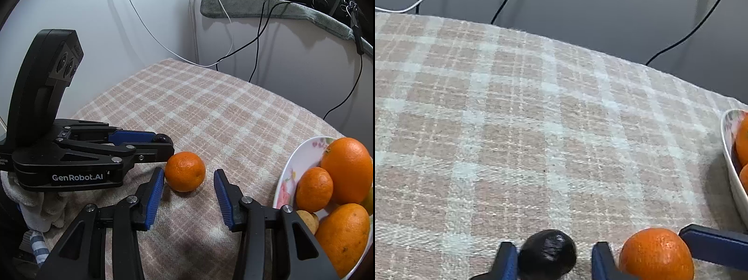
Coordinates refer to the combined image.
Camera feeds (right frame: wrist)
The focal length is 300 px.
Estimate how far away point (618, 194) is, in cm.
16.9
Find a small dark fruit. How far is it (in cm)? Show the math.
Location: (547, 259)
Edge pixels: (527, 238), (562, 277)
Span in the image = √((562 - 527)² + (277 - 238)²) = 52 px
True span ≈ 2.1 cm
Depth = focal length · true span / span in the image = 300 · 2.1 / 52 = 12.1 cm
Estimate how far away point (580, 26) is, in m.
0.399
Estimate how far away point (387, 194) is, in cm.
12.0
